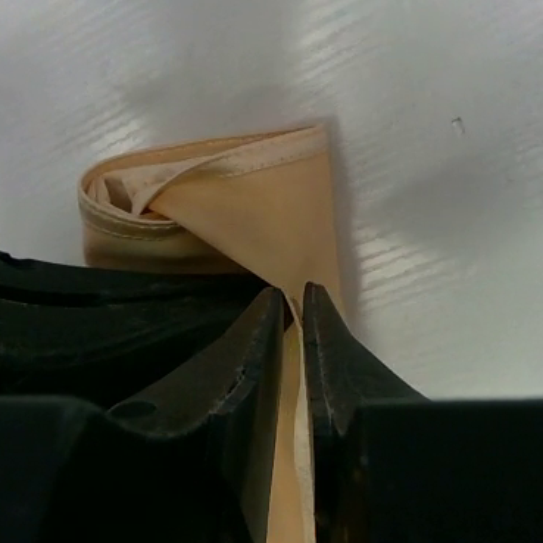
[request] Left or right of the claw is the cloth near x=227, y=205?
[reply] I'm going with left.
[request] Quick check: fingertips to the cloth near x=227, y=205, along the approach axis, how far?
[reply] Roughly 3.0cm.
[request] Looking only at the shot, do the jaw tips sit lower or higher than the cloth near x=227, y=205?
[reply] In the shot, the jaw tips appear lower than the cloth near x=227, y=205.
